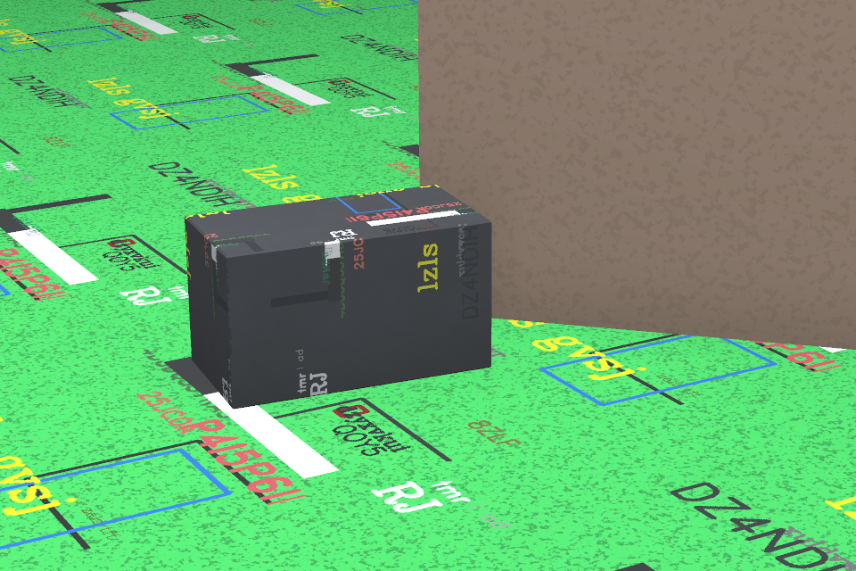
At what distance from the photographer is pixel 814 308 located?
3.081ft

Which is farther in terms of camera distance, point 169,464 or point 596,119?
point 596,119

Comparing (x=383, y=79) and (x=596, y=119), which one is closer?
(x=596, y=119)

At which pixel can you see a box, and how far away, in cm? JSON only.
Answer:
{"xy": [338, 293], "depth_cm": 87.9}

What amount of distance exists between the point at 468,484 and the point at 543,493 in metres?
0.03

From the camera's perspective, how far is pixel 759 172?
92.5 centimetres

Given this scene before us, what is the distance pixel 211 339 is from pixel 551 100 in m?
0.20

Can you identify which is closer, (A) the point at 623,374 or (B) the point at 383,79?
(A) the point at 623,374

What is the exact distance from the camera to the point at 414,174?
1.23 m

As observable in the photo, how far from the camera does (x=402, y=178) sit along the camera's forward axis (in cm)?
121.9

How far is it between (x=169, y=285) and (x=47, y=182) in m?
0.22

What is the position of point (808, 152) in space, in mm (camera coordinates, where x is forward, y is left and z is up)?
(916, -176, 62)

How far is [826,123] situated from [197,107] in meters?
0.59

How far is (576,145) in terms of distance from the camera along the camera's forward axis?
944 mm

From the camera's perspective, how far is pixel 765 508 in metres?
0.78

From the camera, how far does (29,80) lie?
1.47 m

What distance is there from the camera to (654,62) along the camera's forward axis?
92.1cm

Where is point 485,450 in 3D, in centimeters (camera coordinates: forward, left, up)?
(83.4, -2.4, -6.9)
